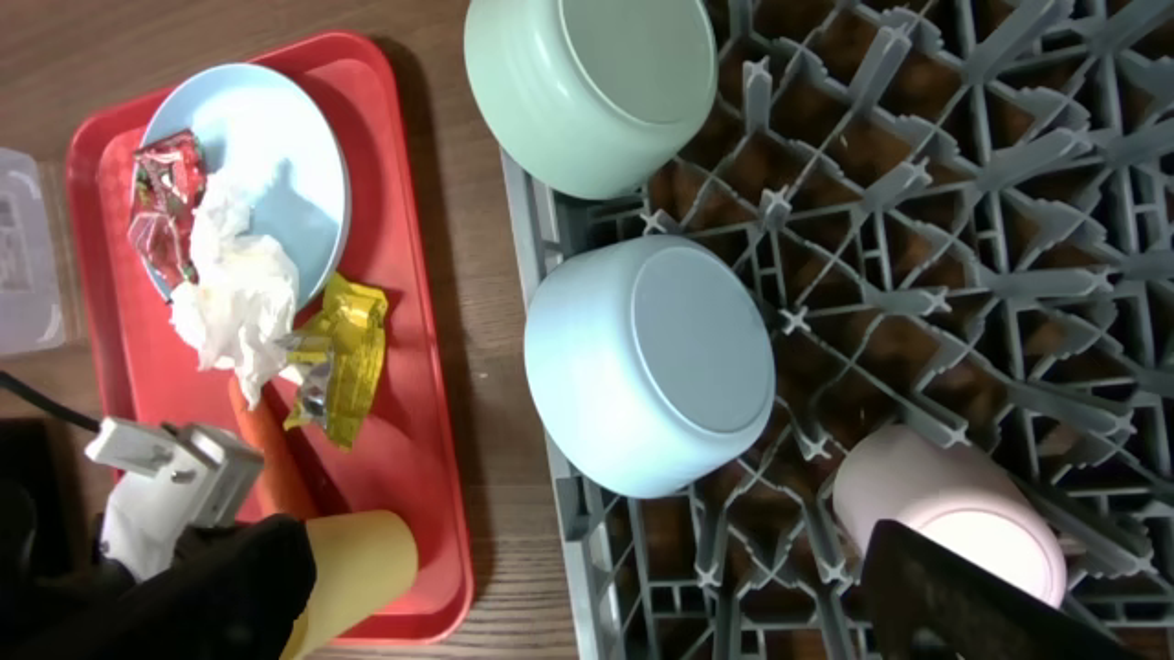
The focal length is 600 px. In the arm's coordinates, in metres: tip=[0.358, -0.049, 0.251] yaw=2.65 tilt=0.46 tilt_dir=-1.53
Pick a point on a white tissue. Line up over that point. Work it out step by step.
White tissue: at (233, 310)
Where the gripper would land: (666, 410)
Error right in the picture ≈ -0.285 m
Error up in the picture ≈ 0.035 m
Picture right, in the arm's axes = (cos(yaw), sin(yaw)) = (cos(2.65), sin(2.65)) = (-0.882, 0.472)
Picture up, in the arm's axes = (-sin(yaw), cos(yaw)) = (-0.472, -0.882)
Move = error right × picture right + error up × picture up = -0.285 × (-0.882, 0.472) + 0.035 × (-0.472, -0.882) = (0.235, -0.165) m
Goal = tip + move = (0.358, -0.049) + (0.235, -0.165) = (0.593, -0.214) m
Length of the move = √(0.235² + (-0.165)²) = 0.287 m
Lined up before the move (within 0.02 m)? 0.287 ≥ 0.02, so no
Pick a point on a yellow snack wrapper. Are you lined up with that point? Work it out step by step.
Yellow snack wrapper: at (336, 345)
Where the gripper would land: (666, 410)
Error right in the picture ≈ -0.227 m
Error up in the picture ≈ 0.011 m
Picture right, in the arm's axes = (cos(yaw), sin(yaw)) = (cos(2.65), sin(2.65)) = (-0.882, 0.472)
Picture up, in the arm's axes = (-sin(yaw), cos(yaw)) = (-0.472, -0.882)
Move = error right × picture right + error up × picture up = -0.227 × (-0.882, 0.472) + 0.011 × (-0.472, -0.882) = (0.195, -0.117) m
Goal = tip + move = (0.358, -0.049) + (0.195, -0.117) = (0.553, -0.166) m
Length of the move = √(0.195² + (-0.117)²) = 0.227 m
Lined up (within 0.02 m)? 0.227 ≥ 0.02, so no
